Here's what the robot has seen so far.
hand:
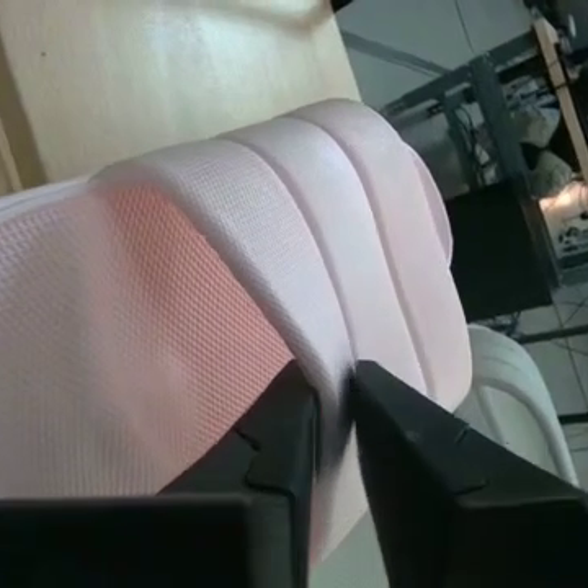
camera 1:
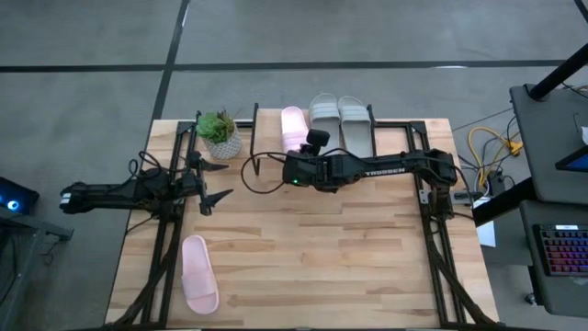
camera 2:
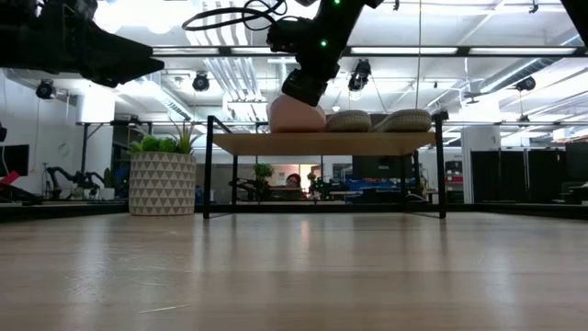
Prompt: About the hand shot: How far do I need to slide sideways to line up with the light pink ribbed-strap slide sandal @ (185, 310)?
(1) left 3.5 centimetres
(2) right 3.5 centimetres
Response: (1)

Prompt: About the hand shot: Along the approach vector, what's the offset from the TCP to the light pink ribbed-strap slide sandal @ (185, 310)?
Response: 1.2 centimetres.

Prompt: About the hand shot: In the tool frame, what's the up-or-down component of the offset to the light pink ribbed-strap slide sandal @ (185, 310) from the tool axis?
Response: Up 1.1 centimetres.

